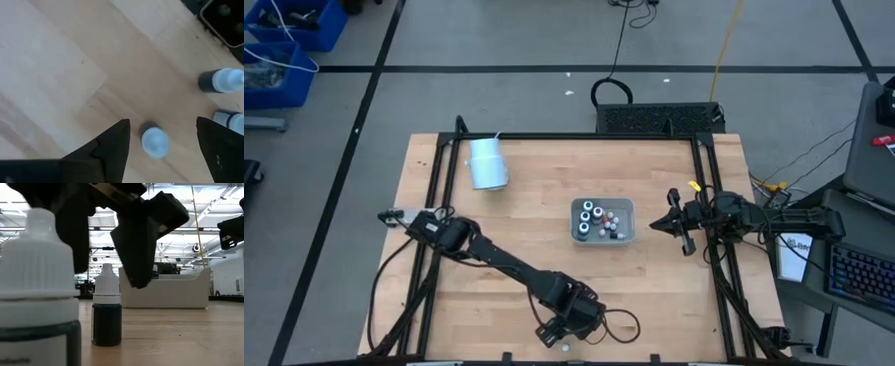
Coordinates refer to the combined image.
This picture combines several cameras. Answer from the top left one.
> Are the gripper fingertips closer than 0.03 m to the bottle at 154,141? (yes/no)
Yes
